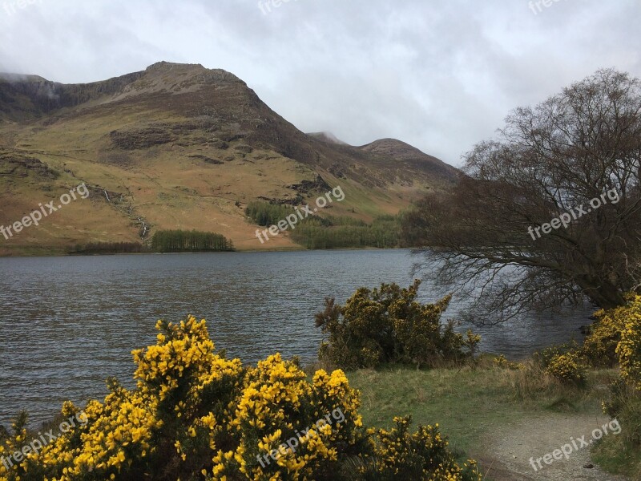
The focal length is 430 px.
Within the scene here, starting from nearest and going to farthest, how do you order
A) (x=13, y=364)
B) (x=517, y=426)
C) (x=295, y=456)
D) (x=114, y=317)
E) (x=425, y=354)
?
1. (x=295, y=456)
2. (x=517, y=426)
3. (x=425, y=354)
4. (x=13, y=364)
5. (x=114, y=317)

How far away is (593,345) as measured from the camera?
1545cm

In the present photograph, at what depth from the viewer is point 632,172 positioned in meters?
18.0

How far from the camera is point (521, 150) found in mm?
19312

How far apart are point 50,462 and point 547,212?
1896cm

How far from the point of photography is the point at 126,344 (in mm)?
26562

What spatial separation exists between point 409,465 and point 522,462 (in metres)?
3.39

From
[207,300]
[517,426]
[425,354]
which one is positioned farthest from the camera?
[207,300]

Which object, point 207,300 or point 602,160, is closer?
point 602,160

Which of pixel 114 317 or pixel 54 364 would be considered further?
pixel 114 317

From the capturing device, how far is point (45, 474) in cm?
468

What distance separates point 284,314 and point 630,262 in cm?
2355

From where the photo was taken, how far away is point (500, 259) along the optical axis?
66.8 feet

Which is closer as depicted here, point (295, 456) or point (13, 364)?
point (295, 456)

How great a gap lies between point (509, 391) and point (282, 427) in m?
8.71

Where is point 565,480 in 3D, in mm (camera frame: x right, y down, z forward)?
(3708, 3635, 6535)

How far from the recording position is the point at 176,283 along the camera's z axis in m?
59.4

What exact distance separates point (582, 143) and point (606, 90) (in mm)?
2394

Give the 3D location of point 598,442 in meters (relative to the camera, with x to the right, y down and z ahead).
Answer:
(4.80, 3.49, 7.44)

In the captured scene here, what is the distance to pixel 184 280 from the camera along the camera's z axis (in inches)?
2458

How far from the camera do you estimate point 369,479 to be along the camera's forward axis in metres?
4.99

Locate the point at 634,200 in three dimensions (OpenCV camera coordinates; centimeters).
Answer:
(1307, -165, 1794)

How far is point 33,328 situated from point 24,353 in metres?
7.76
